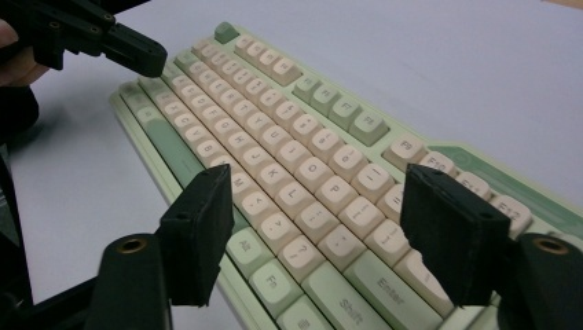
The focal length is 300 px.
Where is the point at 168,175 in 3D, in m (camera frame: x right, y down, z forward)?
(-0.080, 0.007, 0.196)

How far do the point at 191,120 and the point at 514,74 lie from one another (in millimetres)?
263

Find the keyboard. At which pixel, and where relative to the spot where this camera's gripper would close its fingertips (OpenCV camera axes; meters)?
[275, 138], offset (-0.019, -0.024, 0.081)

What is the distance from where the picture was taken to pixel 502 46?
0.891ft

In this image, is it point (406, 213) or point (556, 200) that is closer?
point (406, 213)

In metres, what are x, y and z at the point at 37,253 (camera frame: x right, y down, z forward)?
(-0.170, 0.060, 0.199)

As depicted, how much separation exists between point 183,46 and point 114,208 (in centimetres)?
21.7

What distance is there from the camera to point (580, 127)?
0.206 meters

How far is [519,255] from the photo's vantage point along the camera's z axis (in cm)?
6.3

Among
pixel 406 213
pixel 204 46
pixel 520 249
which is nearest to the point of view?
pixel 520 249

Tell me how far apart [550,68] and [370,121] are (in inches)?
7.35

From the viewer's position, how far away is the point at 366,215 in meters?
0.151

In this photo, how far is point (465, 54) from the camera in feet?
0.889

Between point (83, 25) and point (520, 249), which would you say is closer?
point (520, 249)

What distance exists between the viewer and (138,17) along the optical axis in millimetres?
419

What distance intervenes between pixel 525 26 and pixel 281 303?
33.7 centimetres

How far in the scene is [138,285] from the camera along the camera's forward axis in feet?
0.183

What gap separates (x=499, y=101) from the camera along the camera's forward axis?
0.754 ft
